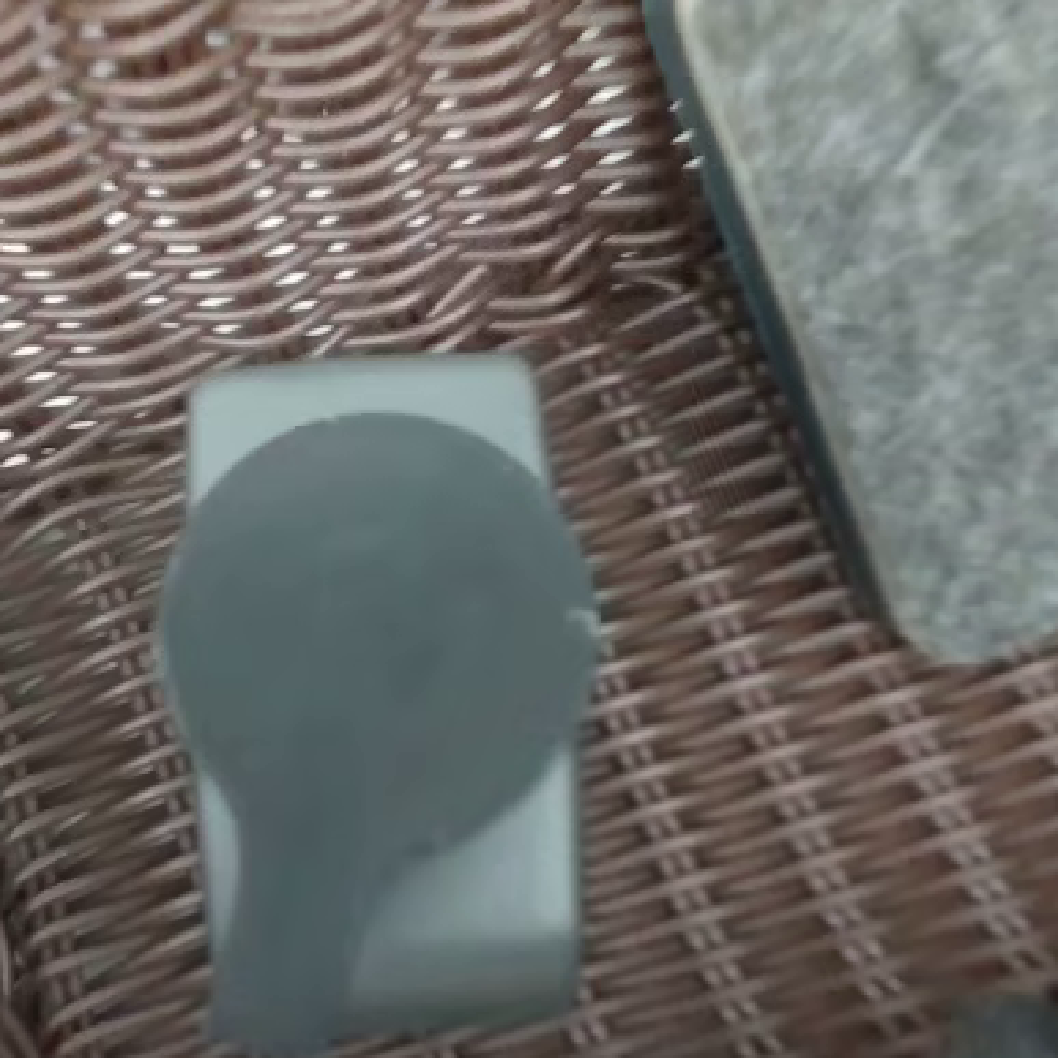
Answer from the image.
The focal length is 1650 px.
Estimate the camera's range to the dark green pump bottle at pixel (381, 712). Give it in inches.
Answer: The camera is 4.8 inches from the dark green pump bottle at pixel (381, 712).
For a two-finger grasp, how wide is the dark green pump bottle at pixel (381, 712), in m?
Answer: Somewhere near 0.032 meters.
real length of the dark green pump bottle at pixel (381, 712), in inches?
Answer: It measures roughly 2.5 inches.
